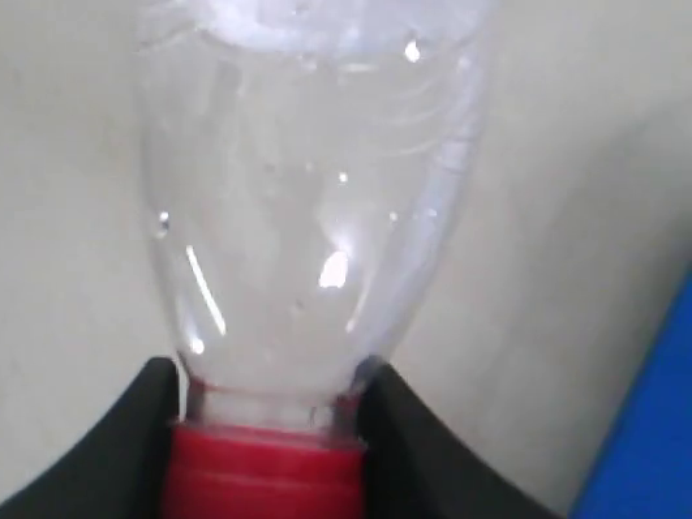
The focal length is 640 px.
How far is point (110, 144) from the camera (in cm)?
22.8
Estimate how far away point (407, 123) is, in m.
0.162
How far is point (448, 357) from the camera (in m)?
0.157
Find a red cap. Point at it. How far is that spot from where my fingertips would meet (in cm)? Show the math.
Where the fingertips would meet: at (269, 403), depth: about 12.0 cm
Red cap: at (253, 505), depth: about 8.5 cm
Forward = object depth - fingertip depth = 8.5 - 12.0 = -3.5 cm
Right of the fingertips: about -0.2 cm
Down from the fingertips: about 0.4 cm
Distance = sqrt(forward^2 + right^2 + down^2) = sqrt((-3.5)^2 + (-0.2)^2 + 0.4^2) = 3.5 cm
